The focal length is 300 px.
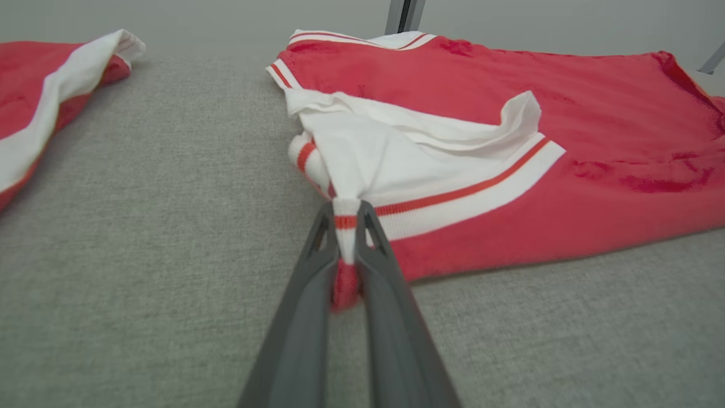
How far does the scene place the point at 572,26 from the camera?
709 mm

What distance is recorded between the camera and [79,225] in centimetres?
12.3

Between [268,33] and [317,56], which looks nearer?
[317,56]

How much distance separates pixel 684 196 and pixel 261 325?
24.4 cm

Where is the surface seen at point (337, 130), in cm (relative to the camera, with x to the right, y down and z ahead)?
(-1.0, -3.0, 12.3)

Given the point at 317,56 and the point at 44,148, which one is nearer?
the point at 44,148

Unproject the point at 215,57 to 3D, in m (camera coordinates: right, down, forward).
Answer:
(-0.131, -0.132, 0.264)

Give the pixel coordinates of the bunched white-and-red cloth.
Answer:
(345, 224)

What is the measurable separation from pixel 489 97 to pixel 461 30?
543mm

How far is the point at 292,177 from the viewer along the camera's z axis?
0.15 metres

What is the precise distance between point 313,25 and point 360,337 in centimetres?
64.1

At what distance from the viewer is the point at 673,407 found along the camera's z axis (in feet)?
0.36

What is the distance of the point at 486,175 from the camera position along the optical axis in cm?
14.2

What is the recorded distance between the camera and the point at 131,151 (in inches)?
6.14

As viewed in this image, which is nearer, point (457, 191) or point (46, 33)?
point (457, 191)

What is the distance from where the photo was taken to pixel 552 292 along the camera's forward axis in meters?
0.13

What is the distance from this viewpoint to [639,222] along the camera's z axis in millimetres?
157

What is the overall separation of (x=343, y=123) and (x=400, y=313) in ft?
0.29
